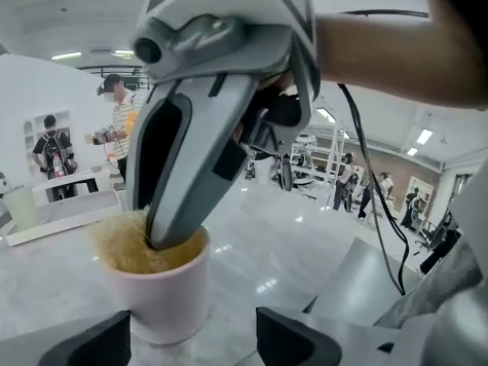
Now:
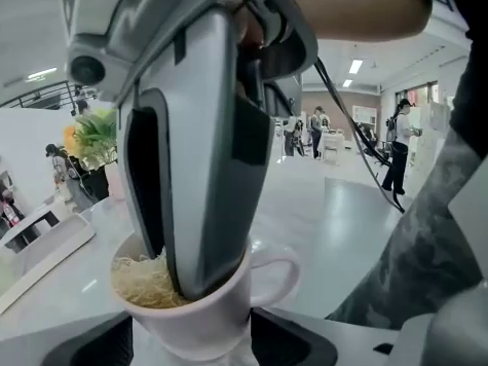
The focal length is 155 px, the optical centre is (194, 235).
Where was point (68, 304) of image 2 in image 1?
[74, 262]
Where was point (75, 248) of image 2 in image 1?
[101, 219]
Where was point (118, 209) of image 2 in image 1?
hidden
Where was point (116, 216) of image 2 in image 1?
hidden
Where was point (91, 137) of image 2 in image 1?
hidden
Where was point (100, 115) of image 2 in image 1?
hidden
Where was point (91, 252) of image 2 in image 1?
hidden
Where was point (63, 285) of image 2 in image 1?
[77, 245]
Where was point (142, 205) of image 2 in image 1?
moved
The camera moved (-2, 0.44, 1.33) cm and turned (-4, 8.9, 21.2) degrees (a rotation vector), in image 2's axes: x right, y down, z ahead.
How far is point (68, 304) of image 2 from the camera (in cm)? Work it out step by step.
Match in image 1: (74, 262)
Lens distortion: too large to triangulate
Depth by eye ≈ 18.0 cm
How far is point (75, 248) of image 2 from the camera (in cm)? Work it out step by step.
Match in image 1: (101, 219)
Lens distortion: too large to triangulate
Depth by eye ≈ 29.2 cm
